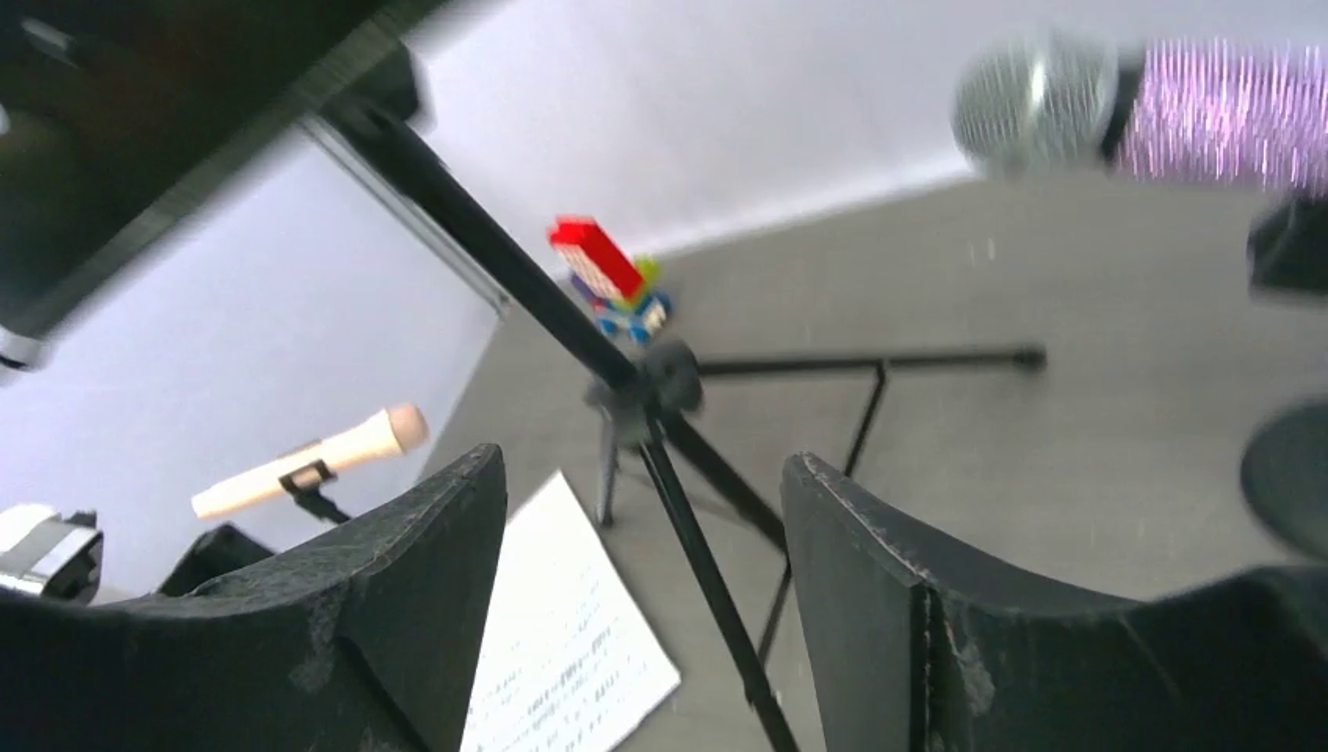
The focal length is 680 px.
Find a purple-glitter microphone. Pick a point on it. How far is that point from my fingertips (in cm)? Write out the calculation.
Where the fingertips would meet: pixel (642, 466), depth ≈ 14.9 cm
Purple-glitter microphone: pixel (1192, 110), depth ≈ 22.2 cm
Ahead = object depth − fingertip depth = 22.2 − 14.9 = 7.3 cm
Right of the fingertips ≈ 18.1 cm
Down from the fingertips ≈ -10.9 cm
Straight-line distance = √(ahead² + right² + down²) = √(7.3² + 18.1² + (-10.9)²) = 22.4 cm
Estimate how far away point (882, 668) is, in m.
0.086
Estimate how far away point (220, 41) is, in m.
0.197
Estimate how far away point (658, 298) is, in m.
0.803
